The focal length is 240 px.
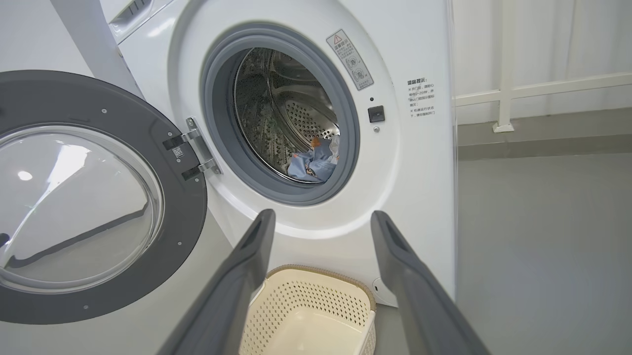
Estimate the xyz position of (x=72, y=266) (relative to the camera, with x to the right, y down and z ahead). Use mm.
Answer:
(-416, 155, 396)

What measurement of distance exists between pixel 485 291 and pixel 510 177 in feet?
1.610

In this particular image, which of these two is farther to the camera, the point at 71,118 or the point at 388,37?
the point at 71,118

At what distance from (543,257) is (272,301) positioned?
0.630 metres

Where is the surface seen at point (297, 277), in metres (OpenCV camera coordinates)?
(-0.039, 0.236, 0.565)

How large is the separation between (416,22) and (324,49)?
0.385 feet

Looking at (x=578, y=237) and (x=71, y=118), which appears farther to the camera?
(x=578, y=237)

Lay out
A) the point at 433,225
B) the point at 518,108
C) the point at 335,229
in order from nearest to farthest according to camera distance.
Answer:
the point at 433,225 → the point at 335,229 → the point at 518,108

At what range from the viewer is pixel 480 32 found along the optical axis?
0.789 m

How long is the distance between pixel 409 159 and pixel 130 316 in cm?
95.4

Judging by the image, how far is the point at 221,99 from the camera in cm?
47.5

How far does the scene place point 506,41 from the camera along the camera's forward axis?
0.753m

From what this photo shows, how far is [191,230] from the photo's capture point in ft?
1.735

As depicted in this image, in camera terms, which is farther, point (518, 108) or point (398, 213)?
point (518, 108)

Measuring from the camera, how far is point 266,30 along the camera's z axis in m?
0.334

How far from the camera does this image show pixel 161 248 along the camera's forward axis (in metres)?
0.491

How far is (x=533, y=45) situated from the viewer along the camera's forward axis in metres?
0.765

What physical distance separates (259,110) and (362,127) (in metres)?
0.449

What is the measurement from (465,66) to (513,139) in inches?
12.43

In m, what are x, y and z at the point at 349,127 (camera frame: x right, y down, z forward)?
(0.051, -0.074, 0.359)

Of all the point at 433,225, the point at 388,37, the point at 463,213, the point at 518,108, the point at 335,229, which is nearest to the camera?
the point at 388,37

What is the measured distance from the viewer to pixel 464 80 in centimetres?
88.2

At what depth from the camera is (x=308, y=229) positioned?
1.720 feet
